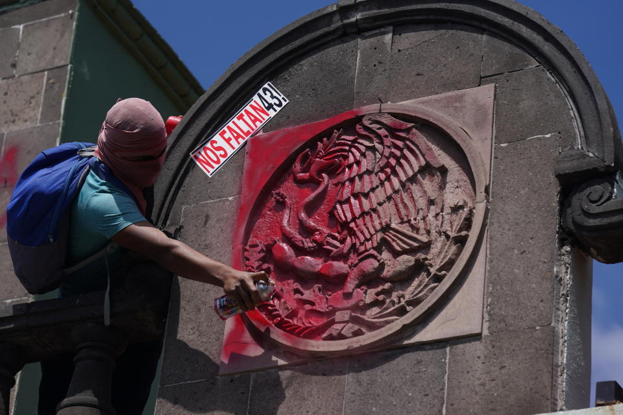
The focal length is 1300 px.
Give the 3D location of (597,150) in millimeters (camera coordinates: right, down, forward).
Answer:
(1417, -285, 6445)

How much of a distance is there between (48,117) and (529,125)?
417cm

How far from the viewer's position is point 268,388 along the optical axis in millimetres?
6688

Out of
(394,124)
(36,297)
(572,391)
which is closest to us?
(572,391)

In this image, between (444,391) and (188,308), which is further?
(188,308)

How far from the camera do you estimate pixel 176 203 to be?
774 cm

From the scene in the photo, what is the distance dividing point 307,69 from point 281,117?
35 centimetres

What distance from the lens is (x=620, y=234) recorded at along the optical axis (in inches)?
244

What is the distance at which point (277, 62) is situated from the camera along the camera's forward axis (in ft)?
25.8

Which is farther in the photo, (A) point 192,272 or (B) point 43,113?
(B) point 43,113

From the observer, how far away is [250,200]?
743 cm

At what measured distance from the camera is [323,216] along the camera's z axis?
716 centimetres

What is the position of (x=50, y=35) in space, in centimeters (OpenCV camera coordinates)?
(-201, -132, 1001)

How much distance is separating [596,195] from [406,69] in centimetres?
153

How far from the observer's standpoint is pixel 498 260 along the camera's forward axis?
6.43 m

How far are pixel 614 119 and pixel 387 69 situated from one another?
1.43 meters

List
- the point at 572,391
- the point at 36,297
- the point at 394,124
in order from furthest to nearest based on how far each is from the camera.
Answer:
the point at 36,297 > the point at 394,124 > the point at 572,391

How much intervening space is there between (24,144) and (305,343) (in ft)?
12.3

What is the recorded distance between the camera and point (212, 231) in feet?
24.5

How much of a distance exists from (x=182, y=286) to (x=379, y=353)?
1427 mm

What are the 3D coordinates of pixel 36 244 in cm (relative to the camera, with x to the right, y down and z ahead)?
(-148, 20, 700)

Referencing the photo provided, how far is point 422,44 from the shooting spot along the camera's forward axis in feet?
24.3

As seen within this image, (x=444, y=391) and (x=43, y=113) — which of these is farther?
(x=43, y=113)
